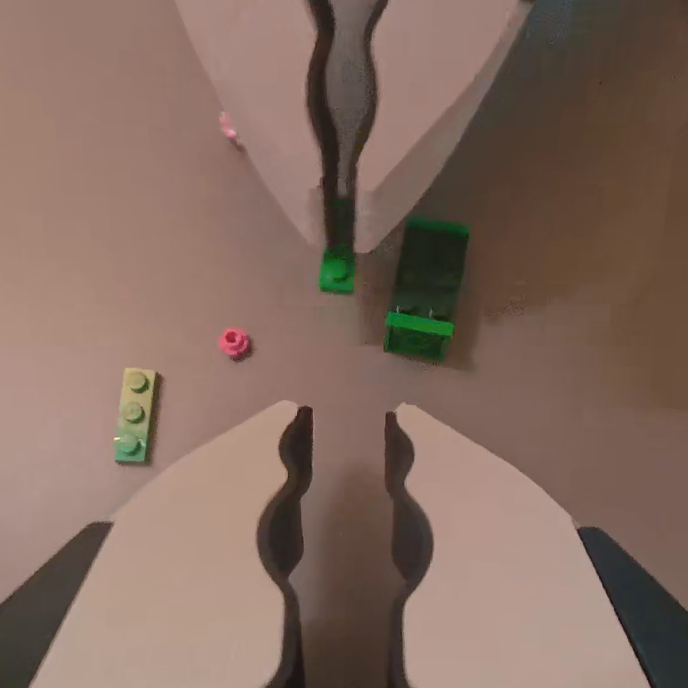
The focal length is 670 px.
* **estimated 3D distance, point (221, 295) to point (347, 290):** 4 cm
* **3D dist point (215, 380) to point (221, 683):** 11 cm
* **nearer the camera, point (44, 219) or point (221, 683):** Point (221, 683)
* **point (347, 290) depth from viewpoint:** 16 cm
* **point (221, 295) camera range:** 18 cm
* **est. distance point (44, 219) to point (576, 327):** 15 cm
